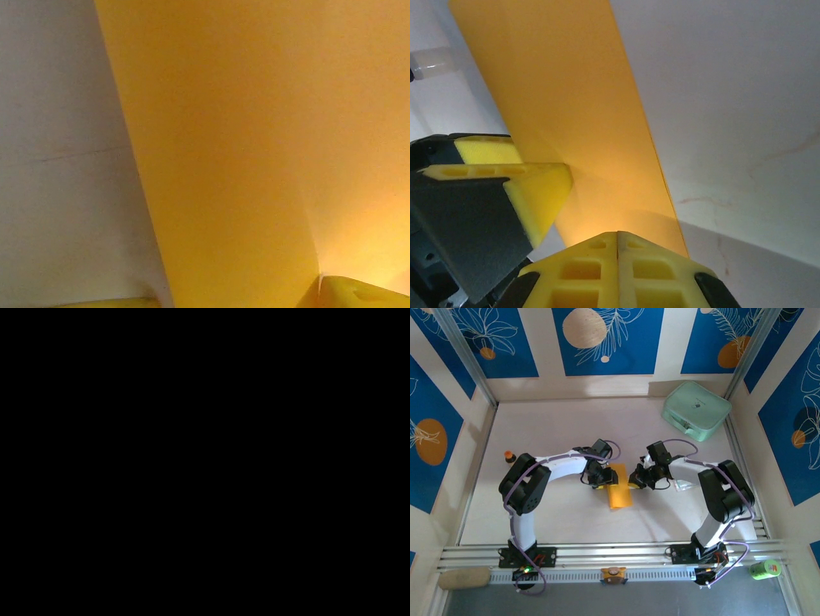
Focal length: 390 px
Q: Quick check: fingertips to the paper located at (x=296, y=93), along the approach axis, how far?
A: 0.6 cm along the approach axis.
Q: How far do I shift left or right to line up with the paper located at (x=296, y=93)?
A: Roughly 1.4 cm right for the paper located at (x=296, y=93).
